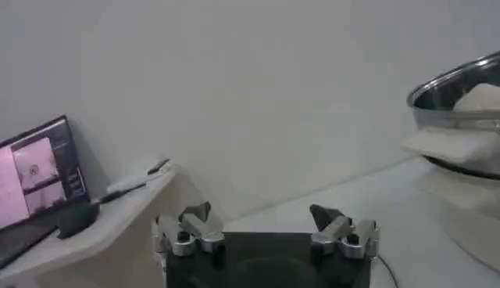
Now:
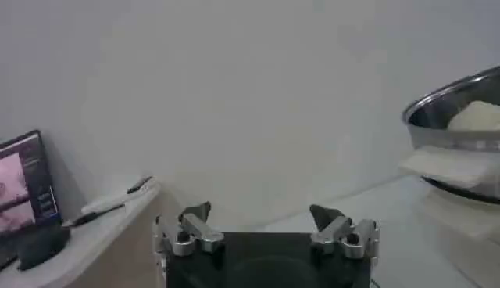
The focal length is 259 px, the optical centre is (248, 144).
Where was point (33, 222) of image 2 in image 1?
[64, 200]
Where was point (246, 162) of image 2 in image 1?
[259, 145]
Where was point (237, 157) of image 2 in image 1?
[250, 140]
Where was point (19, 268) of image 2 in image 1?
[58, 236]
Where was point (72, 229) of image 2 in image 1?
[100, 205]
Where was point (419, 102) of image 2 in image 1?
[425, 86]
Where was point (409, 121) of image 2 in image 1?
[414, 104]
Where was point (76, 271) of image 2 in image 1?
[108, 239]
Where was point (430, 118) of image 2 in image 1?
[436, 101]
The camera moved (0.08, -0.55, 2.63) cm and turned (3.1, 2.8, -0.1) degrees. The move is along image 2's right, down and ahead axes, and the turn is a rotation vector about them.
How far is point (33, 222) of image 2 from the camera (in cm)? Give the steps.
Match in image 1: (64, 200)
Lens distortion: small
Without the rotation = (64, 200) rotated by (-3.1, -2.8, 0.1) degrees = (41, 217)
Parallax in x = 41 - 33 = 8 px, too small to triangulate
Estimated depth: about 63.2 cm
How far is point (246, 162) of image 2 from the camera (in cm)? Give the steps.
Match in image 1: (259, 145)
Lens distortion: small
Without the rotation = (259, 145) rotated by (-3.1, -2.8, 0.1) degrees = (246, 159)
Parallax in y = 159 - 162 = -3 px, too small to triangulate
Estimated depth: about 64.9 cm
